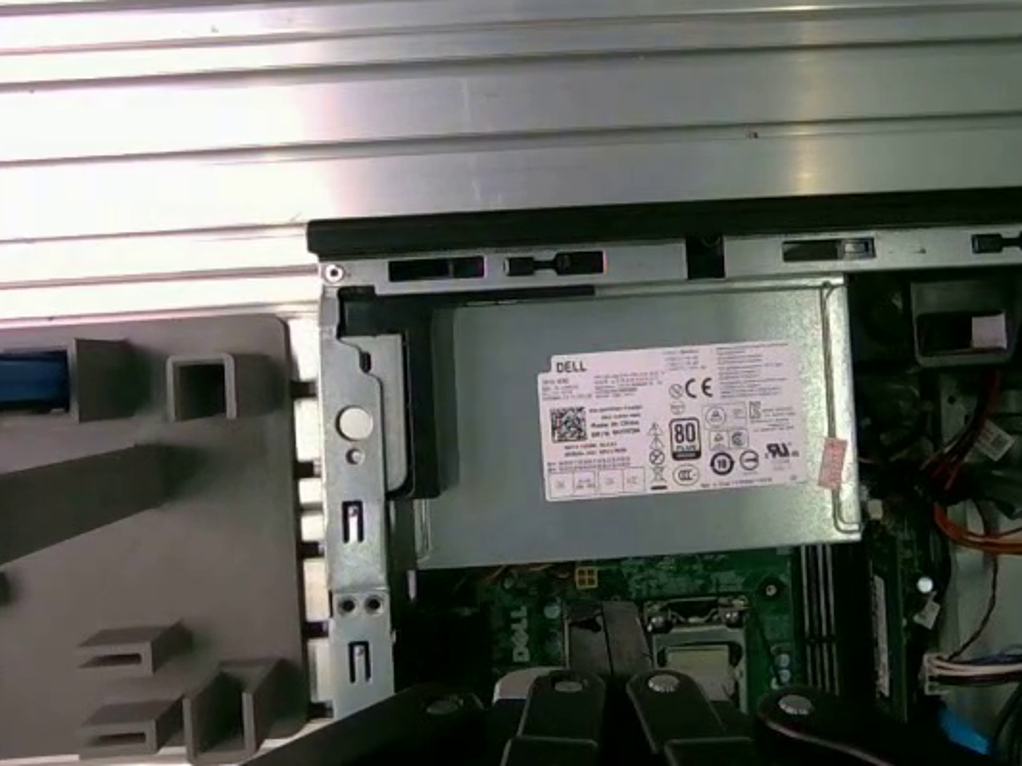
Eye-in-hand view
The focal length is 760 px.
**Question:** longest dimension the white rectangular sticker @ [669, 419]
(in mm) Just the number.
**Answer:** 76

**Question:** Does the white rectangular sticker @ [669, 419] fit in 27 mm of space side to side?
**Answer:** No

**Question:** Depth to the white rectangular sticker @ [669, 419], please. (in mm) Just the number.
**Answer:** 223

